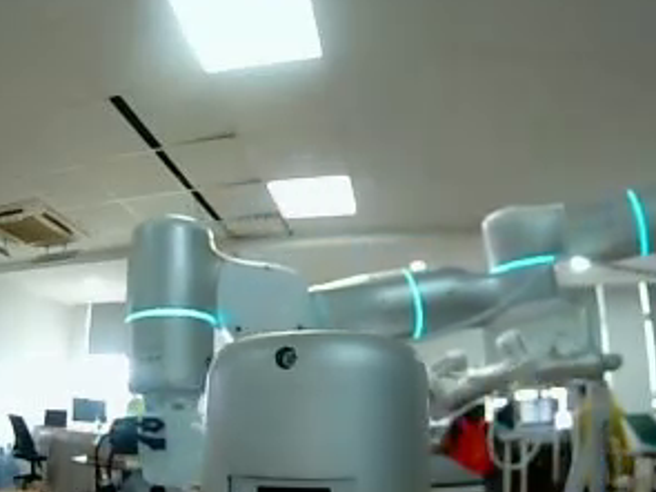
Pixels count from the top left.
Question: Length of the straight line joining point (101, 170) and point (283, 107)? (Unit: metres) Roughly is fine.
Answer: 1.5

Question: What depth does the camera see point (85, 205) at? (Unit: metres) Roughly is fine.
Answer: 3.6

Question: Point (621, 188) from point (490, 90), distance? (Unit: metres) Roughly is fine.
Answer: 1.7

